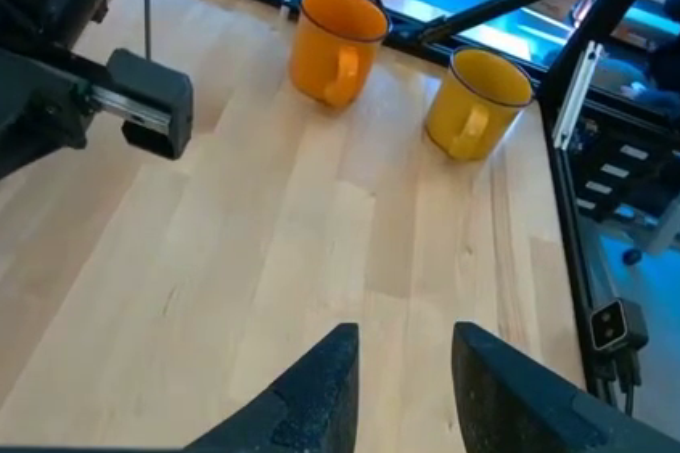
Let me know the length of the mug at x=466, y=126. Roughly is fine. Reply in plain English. The longest side of the mug at x=466, y=126 is approximately 137 mm.
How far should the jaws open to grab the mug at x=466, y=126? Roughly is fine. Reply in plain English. To grasp the mug at x=466, y=126, the gripper must open about 94 mm.
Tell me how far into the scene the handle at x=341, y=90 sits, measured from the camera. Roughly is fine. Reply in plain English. The depth of the handle at x=341, y=90 is 615 mm.
